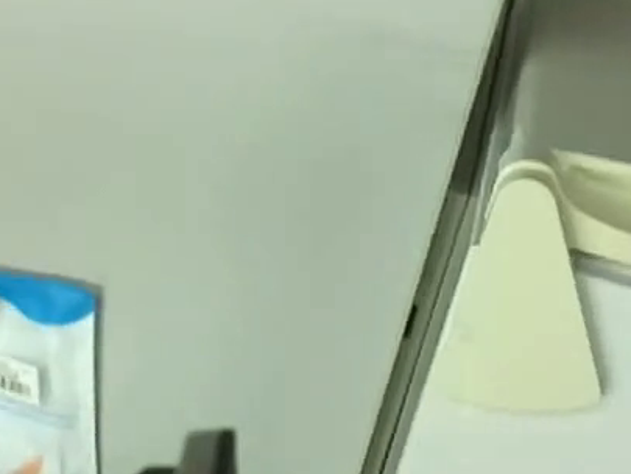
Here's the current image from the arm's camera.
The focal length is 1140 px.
<question>how far away is the packet @ column 7, row 393 from the camera in this shot
Use cm. Number only.</question>
<answer>61.8</answer>
<question>What's the spatial distance between the packet @ column 7, row 393 and the spot at pixel column 114, row 109, in cm? Number only.</question>
<answer>18.2</answer>
<question>Can you tell how far the spot at pixel column 613, row 395 is from the camera, in cm? Number only.</question>
<answer>49.3</answer>
<question>Estimate the true distance between the spot at pixel column 433, row 105 and the spot at pixel column 139, row 66. Use cm. Number only.</question>
<answer>13.2</answer>
<question>distance from camera to the spot at pixel column 304, row 346, in cm? Number only.</question>
<answer>56.7</answer>
<question>Along the viewing direction, how far away is the spot at pixel column 114, row 109, in cm? Number only.</question>
<answer>53.3</answer>
<question>Distance of the spot at pixel column 267, row 250 from the lens, in cm? Number only.</question>
<answer>54.8</answer>
